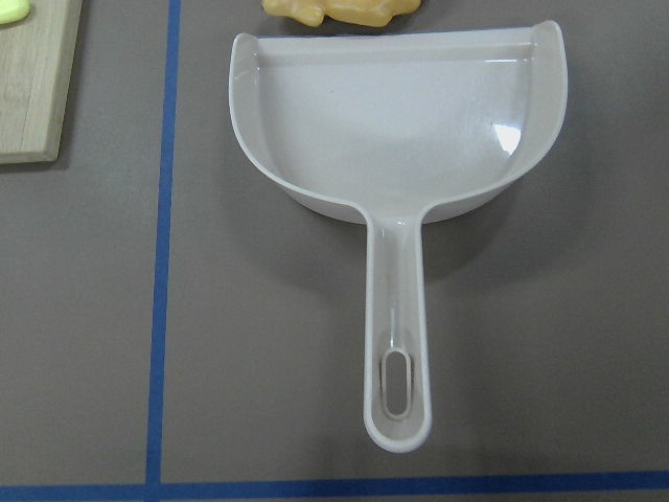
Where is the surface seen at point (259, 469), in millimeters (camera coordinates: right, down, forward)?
(-48, 136, 308)

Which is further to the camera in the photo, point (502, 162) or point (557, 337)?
point (502, 162)

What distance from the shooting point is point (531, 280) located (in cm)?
32.1

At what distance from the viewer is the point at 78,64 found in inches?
15.58

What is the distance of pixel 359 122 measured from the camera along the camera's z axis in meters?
0.360

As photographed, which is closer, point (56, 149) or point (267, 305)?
point (267, 305)

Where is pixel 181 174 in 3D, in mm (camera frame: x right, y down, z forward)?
(-115, -60, 364)

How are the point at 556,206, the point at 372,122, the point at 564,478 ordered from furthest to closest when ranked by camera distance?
the point at 372,122 → the point at 556,206 → the point at 564,478

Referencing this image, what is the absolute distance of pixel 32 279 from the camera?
0.354 m

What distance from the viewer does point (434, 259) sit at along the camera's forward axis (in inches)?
13.02

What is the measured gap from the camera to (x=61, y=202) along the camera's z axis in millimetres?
367

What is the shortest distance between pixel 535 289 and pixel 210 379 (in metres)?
0.223

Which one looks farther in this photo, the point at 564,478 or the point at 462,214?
the point at 462,214

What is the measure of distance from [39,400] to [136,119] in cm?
21.5

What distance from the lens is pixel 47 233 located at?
36.1cm

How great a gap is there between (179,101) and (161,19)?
3.18 inches

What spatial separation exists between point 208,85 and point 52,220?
15.6 cm

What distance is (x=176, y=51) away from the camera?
39.1cm

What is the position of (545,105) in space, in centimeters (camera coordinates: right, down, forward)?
(14.2, -10.0, 32.8)

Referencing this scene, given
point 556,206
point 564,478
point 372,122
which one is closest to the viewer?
point 564,478

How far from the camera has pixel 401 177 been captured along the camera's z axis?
1.134 feet

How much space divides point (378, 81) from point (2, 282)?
316mm
